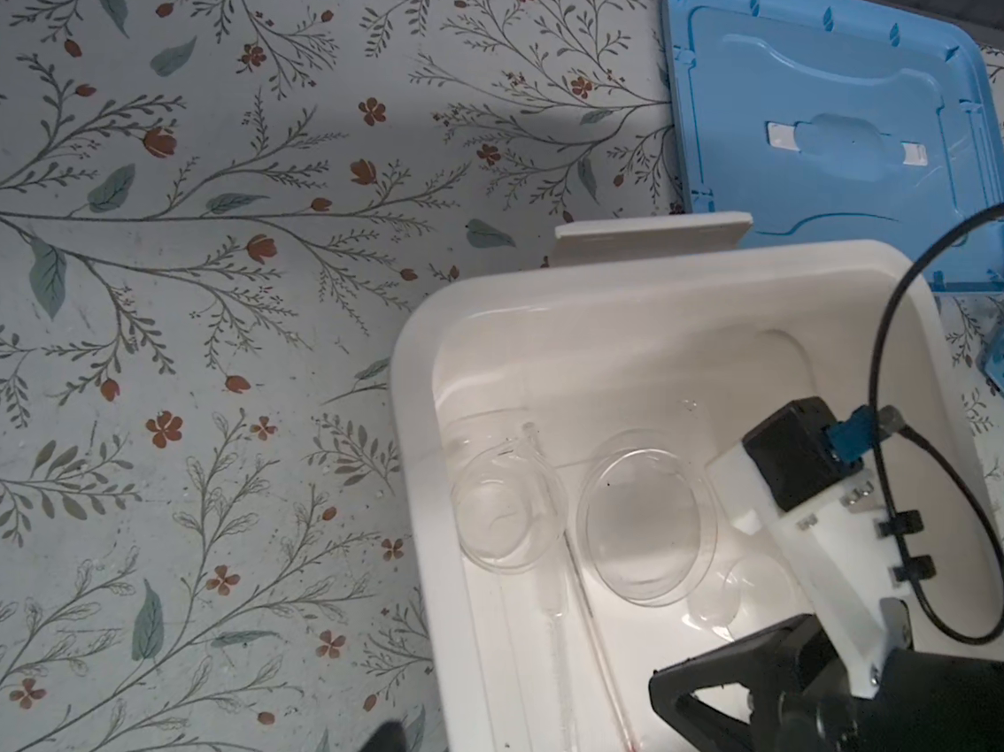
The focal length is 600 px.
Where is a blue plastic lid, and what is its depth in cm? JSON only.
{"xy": [835, 116], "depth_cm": 50.0}
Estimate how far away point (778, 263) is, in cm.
24.2
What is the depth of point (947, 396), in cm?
26.0
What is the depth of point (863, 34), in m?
0.531
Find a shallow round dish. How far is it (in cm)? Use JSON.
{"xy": [646, 507], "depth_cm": 39.0}
